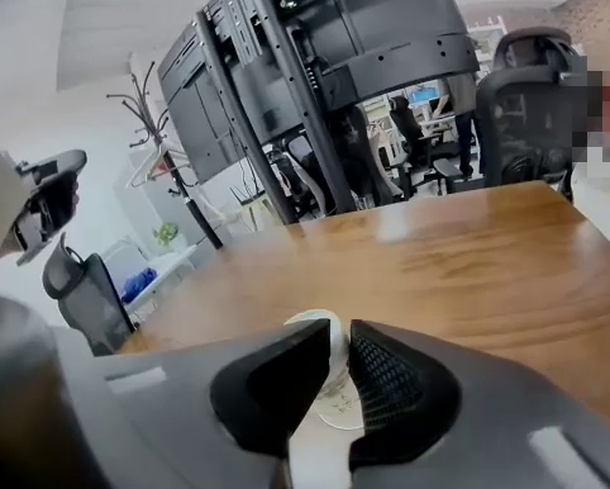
Measured from the camera, the farther of the spot at pixel (304, 233) and the spot at pixel (516, 194) is the spot at pixel (304, 233).
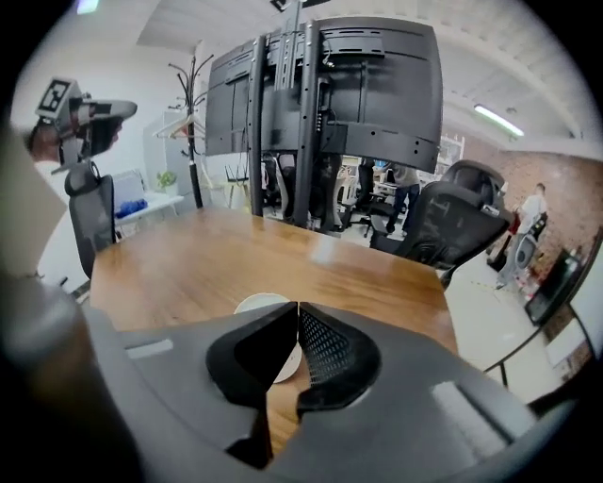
Measured from the camera, the farther of the spot at pixel (251, 141) and the spot at pixel (309, 358) is the spot at pixel (251, 141).
